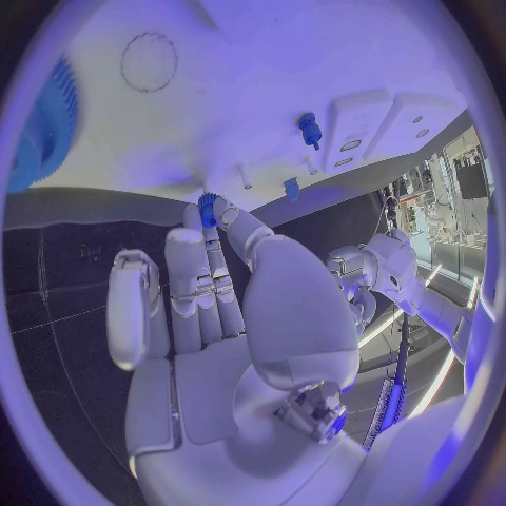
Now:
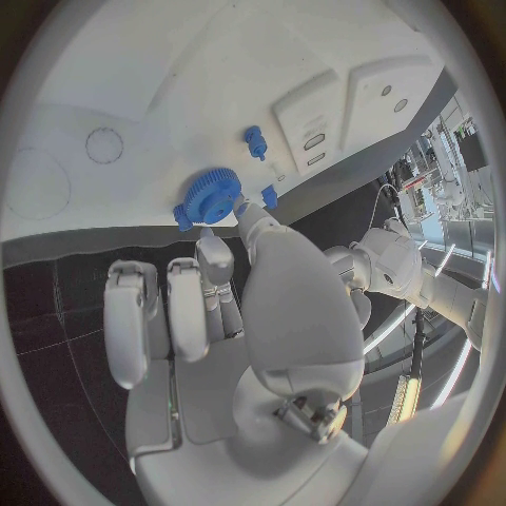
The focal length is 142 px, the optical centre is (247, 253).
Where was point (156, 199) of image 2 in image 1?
[180, 165]
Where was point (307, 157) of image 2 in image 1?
[338, 158]
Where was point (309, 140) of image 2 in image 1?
[347, 143]
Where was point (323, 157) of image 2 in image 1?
[349, 161]
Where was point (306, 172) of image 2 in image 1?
[330, 171]
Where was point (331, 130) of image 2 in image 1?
[367, 139]
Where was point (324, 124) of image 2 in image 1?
[365, 133]
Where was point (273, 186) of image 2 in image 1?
[297, 179]
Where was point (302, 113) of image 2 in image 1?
[355, 117]
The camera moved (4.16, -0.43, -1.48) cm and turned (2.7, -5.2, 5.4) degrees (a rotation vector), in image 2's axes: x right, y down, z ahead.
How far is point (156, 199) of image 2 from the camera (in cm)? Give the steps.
In image 1: (180, 165)
Lens distortion: too large to triangulate
Depth by eye ~ 12.3 cm
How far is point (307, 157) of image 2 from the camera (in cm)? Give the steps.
In image 1: (338, 158)
Lens distortion: too large to triangulate
Depth by eye ~ 14.5 cm
